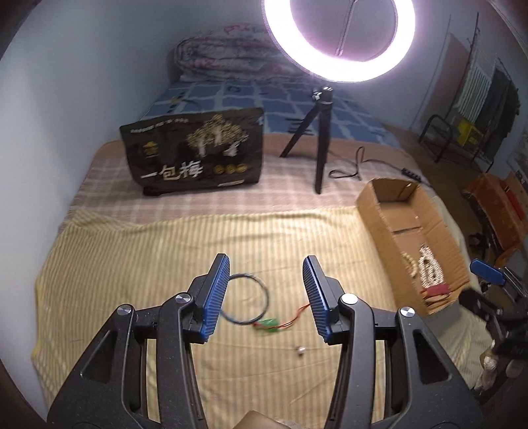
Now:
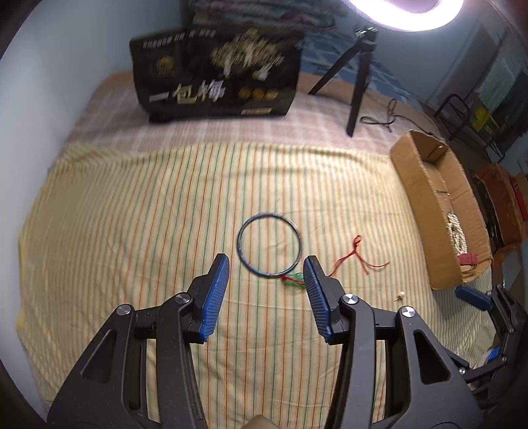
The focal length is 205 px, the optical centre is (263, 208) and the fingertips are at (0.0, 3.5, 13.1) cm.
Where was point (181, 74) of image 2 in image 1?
[165, 156]
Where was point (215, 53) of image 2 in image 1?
[190, 137]
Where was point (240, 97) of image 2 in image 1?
[215, 173]
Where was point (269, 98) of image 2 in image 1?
[240, 171]
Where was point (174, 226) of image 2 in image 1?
[167, 285]
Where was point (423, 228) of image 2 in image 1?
[390, 269]
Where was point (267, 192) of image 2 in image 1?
[239, 257]
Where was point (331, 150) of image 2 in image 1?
[296, 213]
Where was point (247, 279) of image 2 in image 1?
[225, 325]
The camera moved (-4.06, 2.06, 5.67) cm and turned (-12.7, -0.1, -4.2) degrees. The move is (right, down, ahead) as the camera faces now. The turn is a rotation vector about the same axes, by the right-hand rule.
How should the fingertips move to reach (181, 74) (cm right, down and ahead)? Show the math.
Same point in image 1: (165, 156)
Lens distortion: too large to triangulate
Depth by eye: about 21.6 cm
Right of the camera: about -11.1 cm
Down from the camera: about -18.0 cm
From the fingertips = (right, down, depth) - fingertips = (-11.1, -18.0, 21.6) - (0.0, 3.5, 13.1) = (-11.1, -21.5, 8.5) cm
If I closed now, would that point be between the fingertips? no
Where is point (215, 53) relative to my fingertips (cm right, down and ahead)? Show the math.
Same point in image 1: (190, 137)
Lens distortion: too large to triangulate
Depth by eye: about 20.3 cm
Right of the camera: about -6.3 cm
Down from the camera: about -20.1 cm
From the fingertips = (right, down, depth) - fingertips = (-6.3, -20.1, 20.3) - (0.0, 3.5, 13.1) = (-6.3, -23.6, 7.2) cm
If I closed now, would that point be between the fingertips? no
